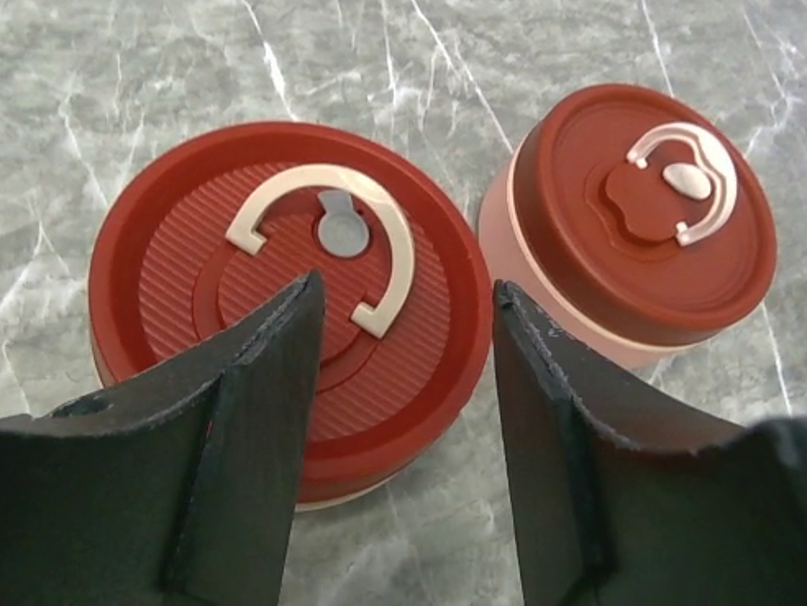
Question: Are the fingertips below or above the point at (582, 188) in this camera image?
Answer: In the camera image, the fingertips are below the point at (582, 188).

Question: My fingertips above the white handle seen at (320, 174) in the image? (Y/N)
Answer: N.

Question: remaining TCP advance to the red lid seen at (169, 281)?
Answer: I'd say 16 mm.

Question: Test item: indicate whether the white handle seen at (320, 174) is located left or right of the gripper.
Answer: Looks like left.

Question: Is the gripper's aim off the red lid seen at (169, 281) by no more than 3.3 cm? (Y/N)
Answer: N

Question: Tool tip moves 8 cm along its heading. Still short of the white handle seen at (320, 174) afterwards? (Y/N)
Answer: N

